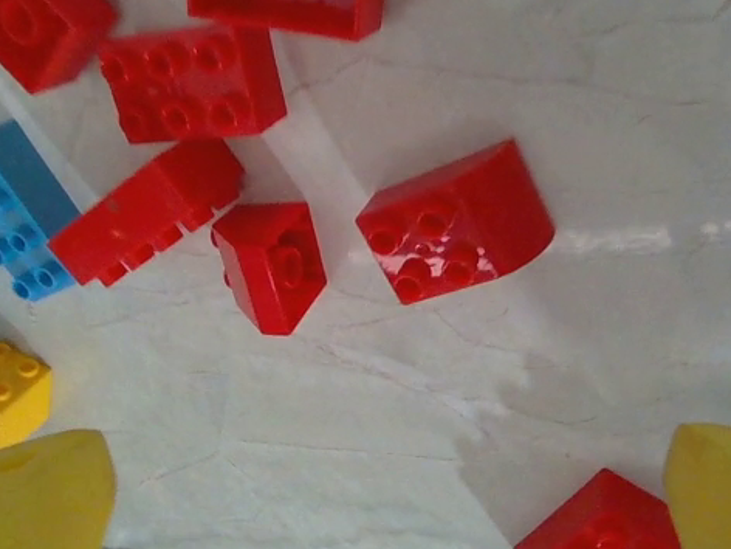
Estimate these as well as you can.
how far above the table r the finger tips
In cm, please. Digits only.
10.4
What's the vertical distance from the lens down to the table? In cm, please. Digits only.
16.7
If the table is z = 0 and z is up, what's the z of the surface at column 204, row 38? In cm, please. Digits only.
2.1
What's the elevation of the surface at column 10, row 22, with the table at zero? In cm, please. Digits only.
2.2
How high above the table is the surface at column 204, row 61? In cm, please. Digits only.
2.1
